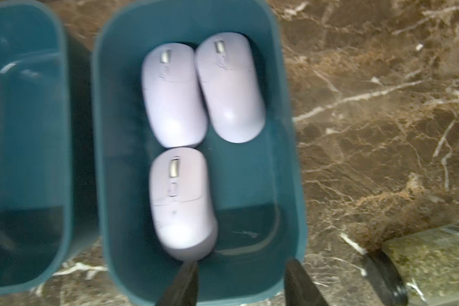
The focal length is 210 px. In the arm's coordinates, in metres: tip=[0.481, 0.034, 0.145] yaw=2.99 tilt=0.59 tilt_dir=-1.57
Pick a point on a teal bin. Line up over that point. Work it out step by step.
Teal bin: pixel (250, 187)
Where the gripper would land: (253, 218)
Offset right in the image ≈ -0.003 m
Offset up in the image ≈ 0.031 m
Image right, in the arm's axes = (cos(yaw), sin(yaw)) = (cos(2.99), sin(2.99)) = (-0.989, 0.151)
Image up, in the arm's axes = (-sin(yaw), cos(yaw)) = (-0.151, -0.989)
Move = offset right × image right + offset up × image up = -0.003 × (-0.989, 0.151) + 0.031 × (-0.151, -0.989) = (-0.002, -0.031) m
New position = tip + move = (0.481, 0.034) + (-0.002, -0.031) = (0.479, 0.003) m
Distance to move = √((-0.002)² + (-0.031)²) = 0.031 m
Already lined up (within 0.02 m)? 0.031 ≥ 0.02, so no
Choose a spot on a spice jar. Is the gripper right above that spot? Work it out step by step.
Spice jar: pixel (453, 264)
Where the gripper would land: (253, 218)
Offset right in the image ≈ 0.168 m
Offset up in the image ≈ -0.026 m
Image right, in the arm's axes = (cos(yaw), sin(yaw)) = (cos(2.99), sin(2.99)) = (-0.989, 0.151)
Image up, in the arm's axes = (-sin(yaw), cos(yaw)) = (-0.151, -0.989)
Move = offset right × image right + offset up × image up = 0.168 × (-0.989, 0.151) + (-0.026) × (-0.151, -0.989) = (-0.162, 0.051) m
New position = tip + move = (0.481, 0.034) + (-0.162, 0.051) = (0.319, 0.085) m
Distance to move = √((-0.162)² + 0.051²) = 0.170 m
Lined up (within 0.02 m)? 0.170 ≥ 0.02, so no
